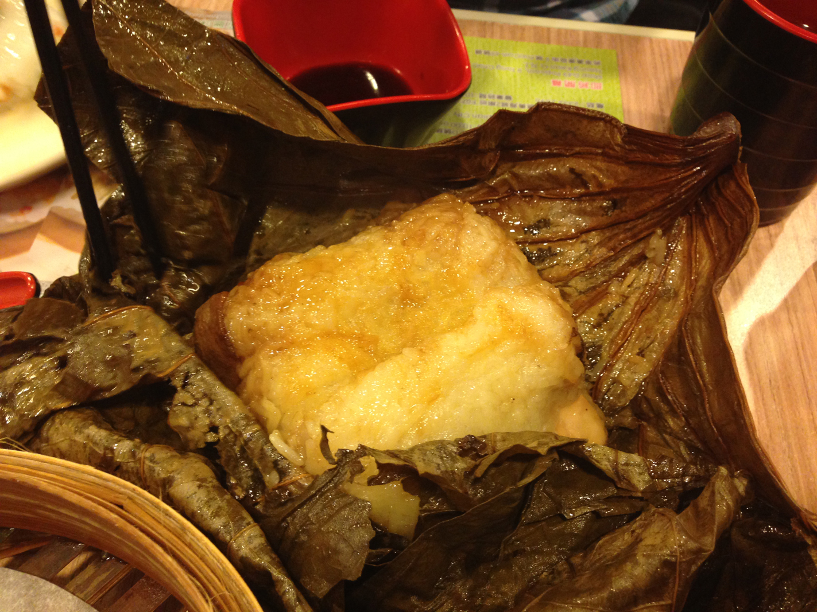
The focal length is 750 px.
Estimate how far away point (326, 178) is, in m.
0.237
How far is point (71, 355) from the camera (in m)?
0.199
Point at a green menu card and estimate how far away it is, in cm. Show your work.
Pixel: (531, 81)
Opposite edges: (426, 132), (618, 69)
Apparent size = sqrt((618 - 426)^2 + (132 - 69)^2) = 202 px
Actual size: about 8.5 cm
Distance = focal length * actual size / apparent size = 750 * 8.5 / 202 = 31.6 cm
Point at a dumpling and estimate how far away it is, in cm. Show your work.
Pixel: (405, 339)
Opposite edges: (199, 339), (579, 342)
Apparent size = sqrt((579 - 199)^2 + (342 - 339)^2) = 380 px
Actual size: about 10.5 cm
Distance = focal length * actual size / apparent size = 750 * 10.5 / 380 = 20.7 cm
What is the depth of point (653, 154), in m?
0.233
